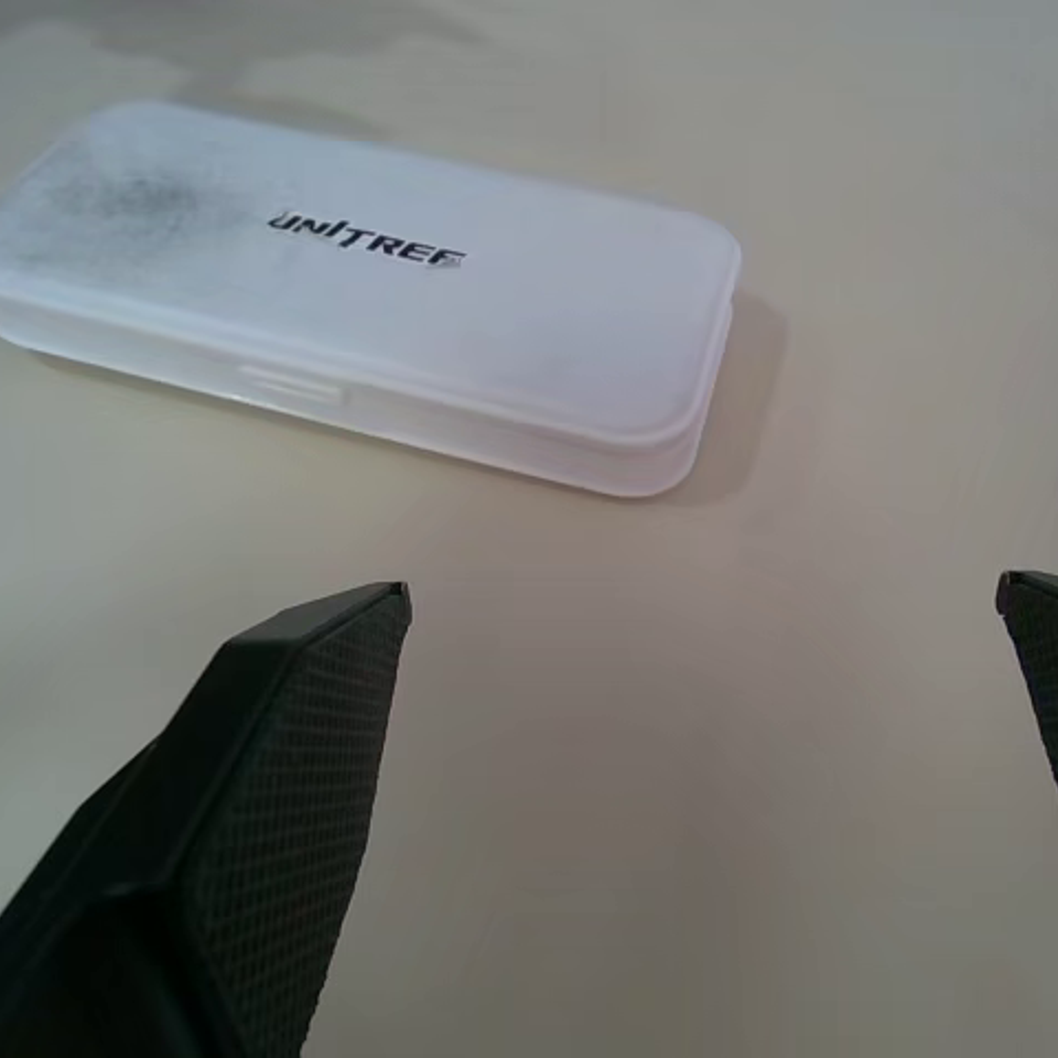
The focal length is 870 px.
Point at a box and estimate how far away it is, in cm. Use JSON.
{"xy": [371, 276], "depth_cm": 19.5}
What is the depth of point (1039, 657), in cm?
9.3
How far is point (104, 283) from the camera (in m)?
0.187
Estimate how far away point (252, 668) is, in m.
0.070
